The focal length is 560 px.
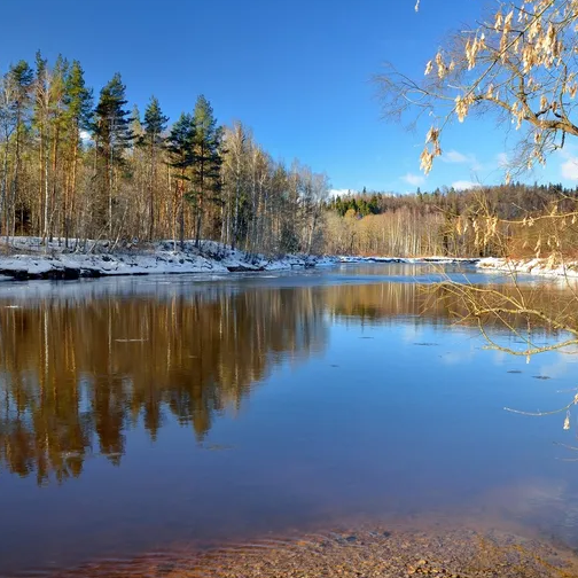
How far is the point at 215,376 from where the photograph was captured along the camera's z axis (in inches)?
418

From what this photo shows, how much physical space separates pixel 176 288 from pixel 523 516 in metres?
28.1

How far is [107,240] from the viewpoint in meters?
48.3

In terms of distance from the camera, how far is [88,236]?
50.1 m

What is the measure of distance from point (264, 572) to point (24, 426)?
15.5 feet

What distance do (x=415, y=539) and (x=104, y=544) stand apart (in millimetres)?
2587

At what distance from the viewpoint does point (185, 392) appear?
9347mm

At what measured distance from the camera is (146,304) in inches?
901

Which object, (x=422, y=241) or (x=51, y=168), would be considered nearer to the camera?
(x=422, y=241)

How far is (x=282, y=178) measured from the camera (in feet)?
249

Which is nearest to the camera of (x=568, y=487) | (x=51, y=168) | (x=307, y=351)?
(x=568, y=487)

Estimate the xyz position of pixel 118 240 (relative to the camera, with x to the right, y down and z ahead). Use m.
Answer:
(-15.28, -4.38, 49.58)

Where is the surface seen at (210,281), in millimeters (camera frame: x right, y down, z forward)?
(-5534, -535, 39135)

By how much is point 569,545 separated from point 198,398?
5752 mm

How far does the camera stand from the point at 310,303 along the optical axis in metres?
24.8

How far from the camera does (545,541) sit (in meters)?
4.81

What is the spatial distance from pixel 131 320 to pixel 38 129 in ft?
112

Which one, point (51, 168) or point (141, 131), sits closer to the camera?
point (51, 168)

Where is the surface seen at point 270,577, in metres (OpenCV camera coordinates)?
(-0.14, 2.12, 4.16)

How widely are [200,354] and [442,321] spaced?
32.4ft

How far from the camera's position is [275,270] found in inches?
2434

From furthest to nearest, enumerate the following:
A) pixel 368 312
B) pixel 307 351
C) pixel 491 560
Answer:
pixel 368 312
pixel 307 351
pixel 491 560

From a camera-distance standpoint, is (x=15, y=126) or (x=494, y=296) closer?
(x=494, y=296)
